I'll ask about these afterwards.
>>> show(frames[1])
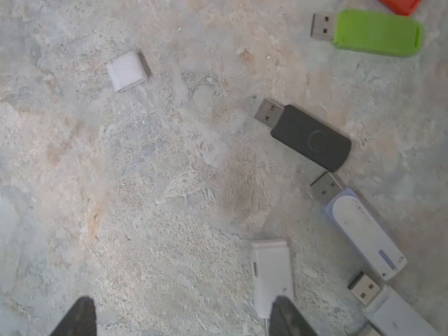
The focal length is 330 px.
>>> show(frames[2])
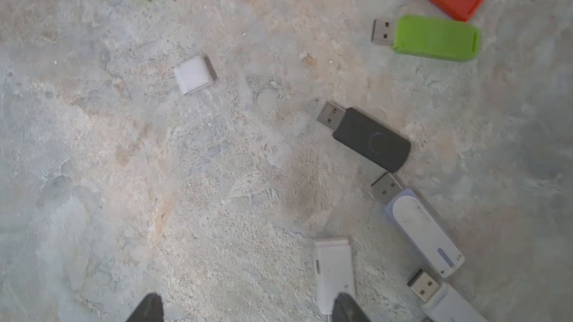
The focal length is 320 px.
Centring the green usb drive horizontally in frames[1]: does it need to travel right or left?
left
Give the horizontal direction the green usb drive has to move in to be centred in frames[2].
left
